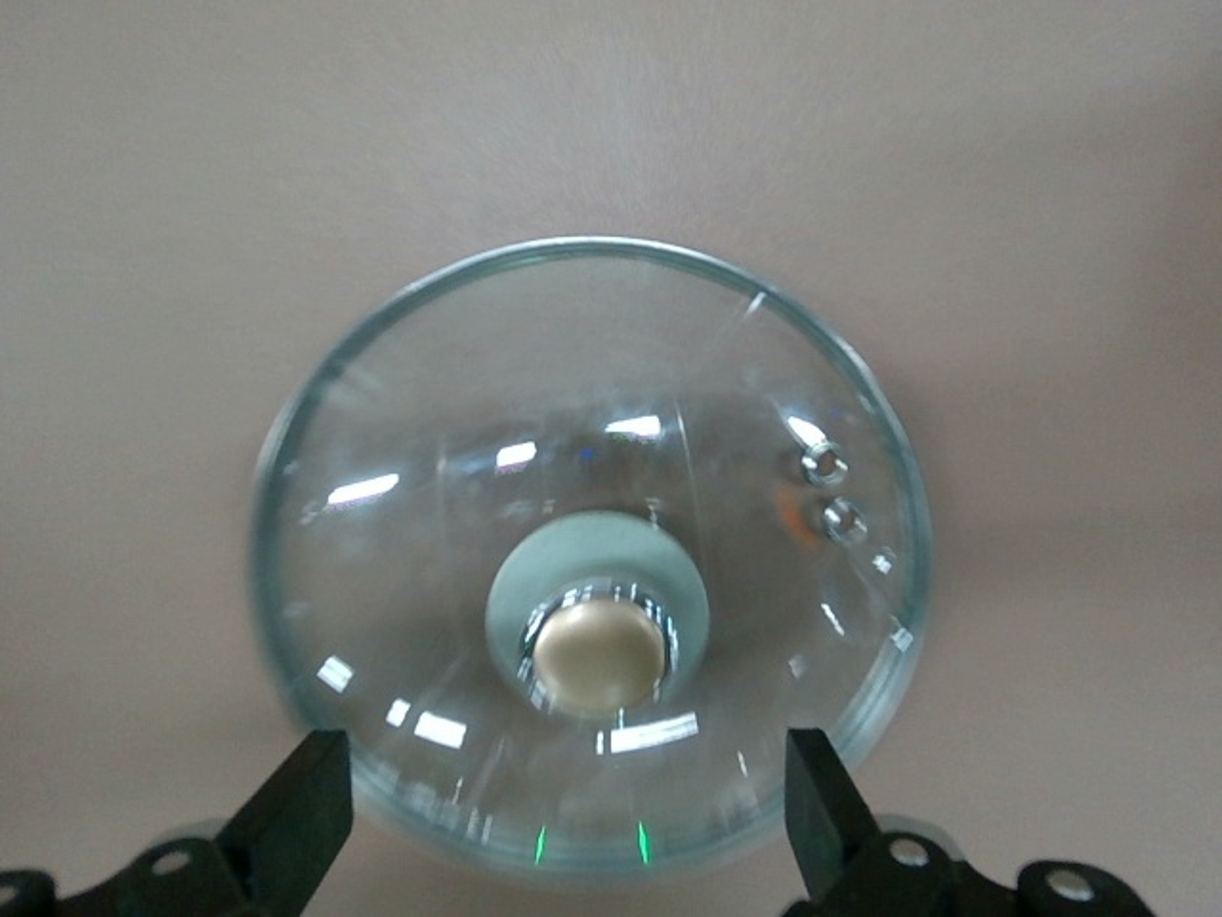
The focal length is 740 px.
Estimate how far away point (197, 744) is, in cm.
27.2
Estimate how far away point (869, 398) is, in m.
0.248
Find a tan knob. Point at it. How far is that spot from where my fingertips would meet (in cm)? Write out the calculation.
Where the fingertips would meet: at (570, 746), depth ≈ 16.4 cm
Tan knob: at (600, 650), depth ≈ 20.6 cm
Ahead = object depth − fingertip depth = 20.6 − 16.4 = 4.2 cm
Right of the fingertips ≈ 0.6 cm
Down from the fingertips ≈ -1.1 cm
Distance = √(ahead² + right² + down²) = √(4.2² + 0.6² + (-1.1)²) = 4.4 cm
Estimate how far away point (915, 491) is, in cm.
25.8
